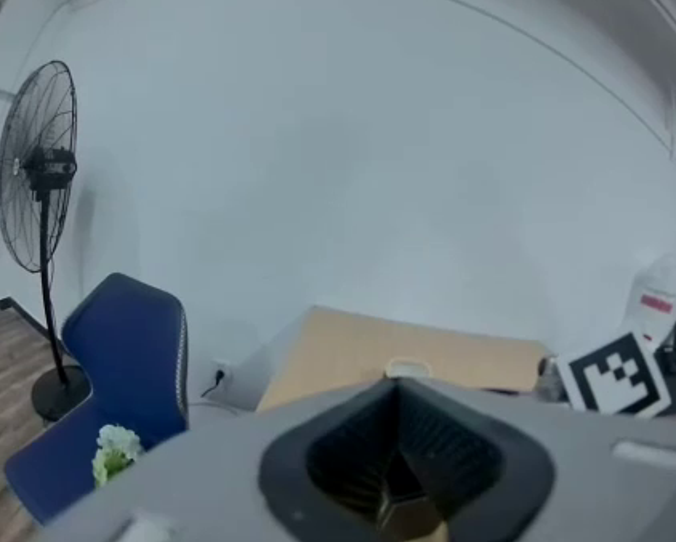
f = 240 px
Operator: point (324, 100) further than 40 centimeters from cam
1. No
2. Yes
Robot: 2
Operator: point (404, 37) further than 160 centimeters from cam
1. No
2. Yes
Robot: 1
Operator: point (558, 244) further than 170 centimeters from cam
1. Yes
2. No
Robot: 2
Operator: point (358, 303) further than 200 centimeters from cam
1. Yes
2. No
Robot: 2
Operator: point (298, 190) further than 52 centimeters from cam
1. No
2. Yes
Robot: 2
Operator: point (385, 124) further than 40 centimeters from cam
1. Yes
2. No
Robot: 1
